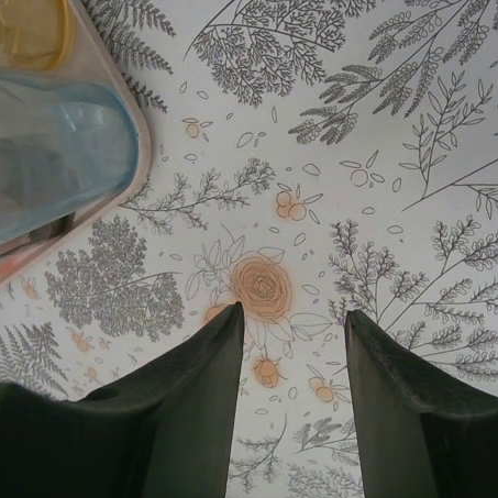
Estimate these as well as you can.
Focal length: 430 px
How should I move, left or right, to get my gripper in line with the pale beige tray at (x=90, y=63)? Tell me briefly.
Hmm, left.
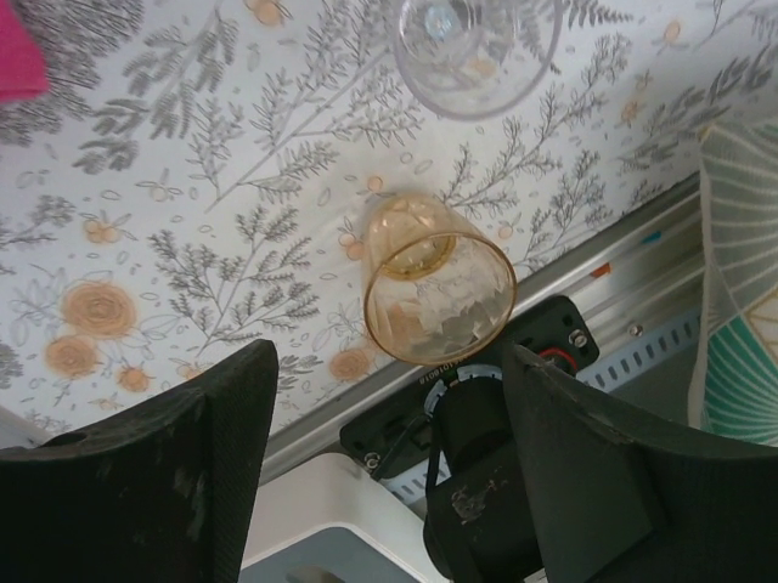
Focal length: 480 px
How should I move, left or right, to get my gripper in line with the magenta cloth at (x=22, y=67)? Tell me briefly.
Hmm, left.
